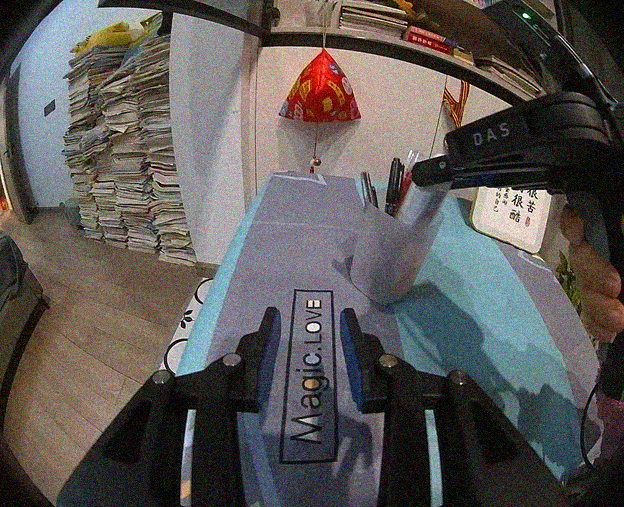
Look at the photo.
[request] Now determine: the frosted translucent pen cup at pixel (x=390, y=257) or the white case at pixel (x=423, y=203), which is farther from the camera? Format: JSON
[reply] {"value": "frosted translucent pen cup"}
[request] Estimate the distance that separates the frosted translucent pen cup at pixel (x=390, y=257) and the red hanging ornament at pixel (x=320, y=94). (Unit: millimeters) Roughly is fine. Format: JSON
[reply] {"value_mm": 389}
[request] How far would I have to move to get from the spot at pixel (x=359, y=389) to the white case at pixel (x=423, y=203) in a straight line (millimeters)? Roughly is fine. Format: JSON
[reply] {"value_mm": 147}
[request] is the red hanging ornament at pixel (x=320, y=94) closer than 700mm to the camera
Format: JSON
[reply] {"value": true}
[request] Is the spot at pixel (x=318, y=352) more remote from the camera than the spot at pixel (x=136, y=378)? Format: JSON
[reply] {"value": false}
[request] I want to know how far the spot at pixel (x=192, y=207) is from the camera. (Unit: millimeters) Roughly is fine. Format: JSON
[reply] {"value_mm": 725}
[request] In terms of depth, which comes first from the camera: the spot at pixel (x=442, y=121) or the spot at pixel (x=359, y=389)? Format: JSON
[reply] {"value": "spot at pixel (x=359, y=389)"}
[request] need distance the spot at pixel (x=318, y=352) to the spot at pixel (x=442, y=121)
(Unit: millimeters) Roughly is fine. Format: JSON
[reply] {"value_mm": 688}
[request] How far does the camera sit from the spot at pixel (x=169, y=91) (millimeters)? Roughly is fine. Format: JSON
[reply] {"value_mm": 472}
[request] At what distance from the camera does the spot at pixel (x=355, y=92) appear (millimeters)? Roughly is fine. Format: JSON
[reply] {"value_mm": 522}
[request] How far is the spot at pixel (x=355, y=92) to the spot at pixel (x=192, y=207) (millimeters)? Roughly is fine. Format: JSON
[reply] {"value_mm": 621}
